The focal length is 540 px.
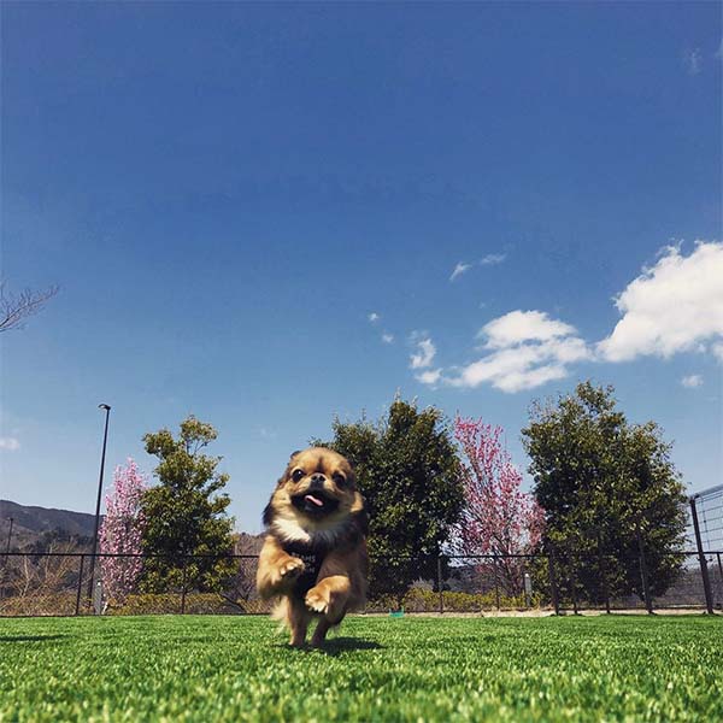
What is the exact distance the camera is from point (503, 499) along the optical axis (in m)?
27.9

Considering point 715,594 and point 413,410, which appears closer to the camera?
point 715,594

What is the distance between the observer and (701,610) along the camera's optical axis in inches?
594

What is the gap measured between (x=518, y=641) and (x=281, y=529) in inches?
134

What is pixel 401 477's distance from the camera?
84.0 ft

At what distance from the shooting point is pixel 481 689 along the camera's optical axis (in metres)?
2.41

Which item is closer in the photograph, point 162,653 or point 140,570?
point 162,653

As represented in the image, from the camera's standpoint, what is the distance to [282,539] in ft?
13.9

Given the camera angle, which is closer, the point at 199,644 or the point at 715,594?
the point at 199,644

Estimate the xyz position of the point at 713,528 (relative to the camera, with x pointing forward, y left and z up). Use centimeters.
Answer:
(1449, -953, -451)

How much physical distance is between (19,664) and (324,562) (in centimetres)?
220

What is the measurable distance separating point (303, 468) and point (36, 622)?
12.2 meters

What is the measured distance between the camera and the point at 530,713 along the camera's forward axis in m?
1.87

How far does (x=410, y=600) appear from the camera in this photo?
21234 mm

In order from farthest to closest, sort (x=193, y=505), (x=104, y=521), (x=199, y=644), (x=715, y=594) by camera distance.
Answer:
1. (x=104, y=521)
2. (x=193, y=505)
3. (x=715, y=594)
4. (x=199, y=644)

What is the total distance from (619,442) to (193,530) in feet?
69.9

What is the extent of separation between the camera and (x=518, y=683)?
8.57 feet

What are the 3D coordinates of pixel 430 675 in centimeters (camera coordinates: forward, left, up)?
(283, -37, -166)

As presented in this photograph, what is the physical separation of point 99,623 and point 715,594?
16164mm

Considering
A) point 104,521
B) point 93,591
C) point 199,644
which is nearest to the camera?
point 199,644

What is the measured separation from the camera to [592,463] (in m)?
25.7

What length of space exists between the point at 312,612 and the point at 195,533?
24482 millimetres

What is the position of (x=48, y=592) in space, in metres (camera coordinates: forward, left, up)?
(22.12, 12.90, -9.52)
